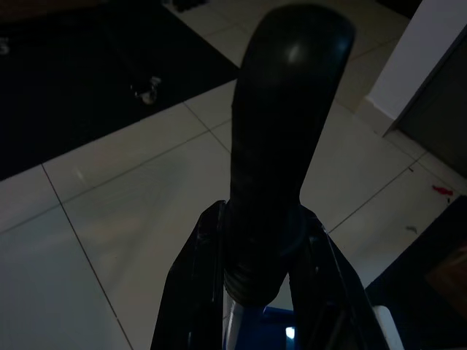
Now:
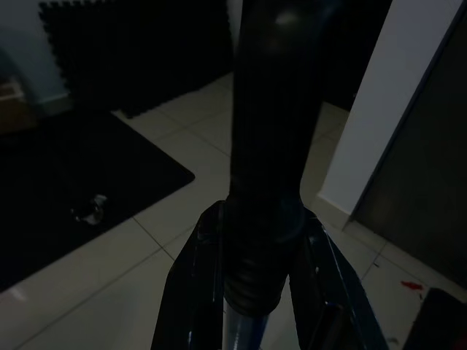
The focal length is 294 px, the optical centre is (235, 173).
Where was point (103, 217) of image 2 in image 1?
[157, 99]
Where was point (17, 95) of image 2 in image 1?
out of view
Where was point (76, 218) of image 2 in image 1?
[135, 93]
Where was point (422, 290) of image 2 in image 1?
[451, 195]
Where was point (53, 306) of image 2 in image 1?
[117, 165]
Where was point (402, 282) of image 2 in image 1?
[433, 186]
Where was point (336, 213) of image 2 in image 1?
[380, 117]
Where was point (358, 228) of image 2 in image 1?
[399, 137]
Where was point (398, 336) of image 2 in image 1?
[418, 226]
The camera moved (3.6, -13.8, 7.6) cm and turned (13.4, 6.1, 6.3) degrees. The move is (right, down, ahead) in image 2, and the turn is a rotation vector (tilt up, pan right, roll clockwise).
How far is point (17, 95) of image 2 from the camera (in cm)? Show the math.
In image 1: out of view, so can't triangulate
Estimated depth ≈ 110.2 cm
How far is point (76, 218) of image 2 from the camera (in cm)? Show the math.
In image 1: (135, 93)
Lens distortion: small
Corrected for the turn = (135, 93) rotated by (-13.4, -6.1, -6.3) degrees = (98, 175)
Disparity in y = 175 − 218 = -43 px
Pixels from centre = 175 − 173 = 2 px
Depth = (focal length × move down − pixels from centre × move ahead) ÷ disparity = (294 × (-13.8) − 2 × 7.6) ÷ (-43) = (-4057.2 − 15.2) ÷ (-43) = -4072.4 ÷ (-43) = 94.7 cm
